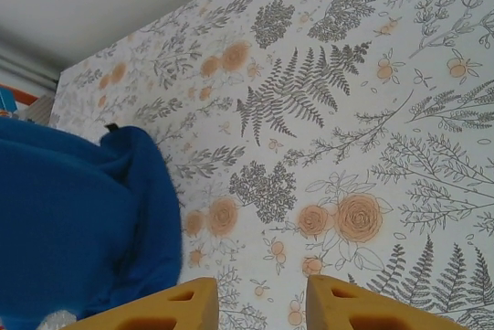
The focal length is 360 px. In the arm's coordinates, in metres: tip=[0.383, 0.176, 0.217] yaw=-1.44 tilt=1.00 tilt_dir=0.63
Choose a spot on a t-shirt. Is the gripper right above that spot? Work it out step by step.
T-shirt: at (58, 210)
Going straight down, the gripper lands at: (438, 300)
Offset right in the image ≈ -0.299 m
Offset up in the image ≈ 0.082 m
Image right, in the arm's axes = (cos(yaw), sin(yaw)) = (cos(-1.44), sin(-1.44)) = (0.130, -0.991)
Image up, in the arm's axes = (-sin(yaw), cos(yaw)) = (0.991, 0.130)
Move = offset right × image right + offset up × image up = -0.299 × (0.130, -0.991) + 0.082 × (0.991, 0.130) = (0.042, 0.307) m
Goal = tip + move = (0.383, 0.176) + (0.042, 0.307) = (0.425, 0.483) m
Distance to move = √(0.042² + 0.307²) = 0.310 m
Lined up (within 0.02 m)? 0.310 ≥ 0.02, so no
